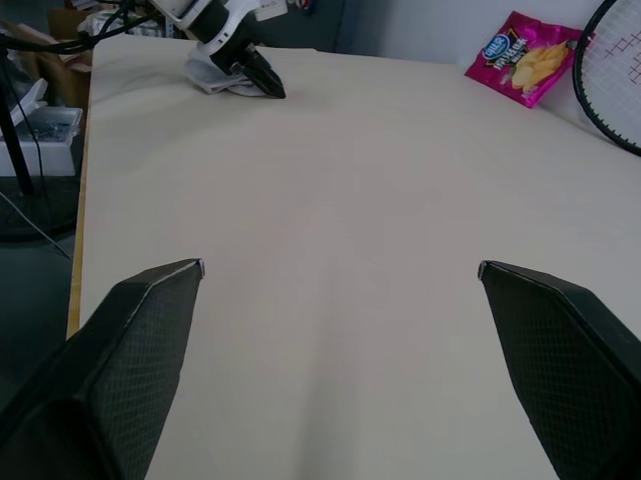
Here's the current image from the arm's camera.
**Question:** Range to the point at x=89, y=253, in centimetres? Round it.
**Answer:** I'd say 23 centimetres.

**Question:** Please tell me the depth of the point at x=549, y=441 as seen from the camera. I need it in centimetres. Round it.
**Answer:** 7 centimetres from the camera.

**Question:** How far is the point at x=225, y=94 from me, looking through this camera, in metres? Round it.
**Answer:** 0.48 metres or so.

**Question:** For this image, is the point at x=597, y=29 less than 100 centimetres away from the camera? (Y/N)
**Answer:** Y.

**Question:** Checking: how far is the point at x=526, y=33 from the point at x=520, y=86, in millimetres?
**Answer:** About 115 millimetres, straight-line.

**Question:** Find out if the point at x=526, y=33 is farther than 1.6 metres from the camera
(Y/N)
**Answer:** N.

